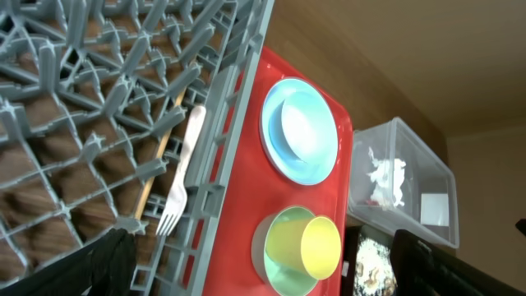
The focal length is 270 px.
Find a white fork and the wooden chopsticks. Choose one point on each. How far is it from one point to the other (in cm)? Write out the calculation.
White fork: at (185, 168), depth ≈ 30.0 cm
Wooden chopsticks: at (165, 140), depth ≈ 30.0 cm
Gap across the image ≈ 3.8 cm
Depth gap = 30.0 - 30.0 = 0.0 cm
Straight-line distance = sqrt(gap across the image^2 + depth gap^2) = sqrt(3.8^2 + 0.0^2) = 3.8 cm
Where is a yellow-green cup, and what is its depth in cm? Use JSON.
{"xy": [316, 242], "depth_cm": 34.8}
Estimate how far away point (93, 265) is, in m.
0.073
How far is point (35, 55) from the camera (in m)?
0.239
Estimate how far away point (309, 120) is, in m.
0.467
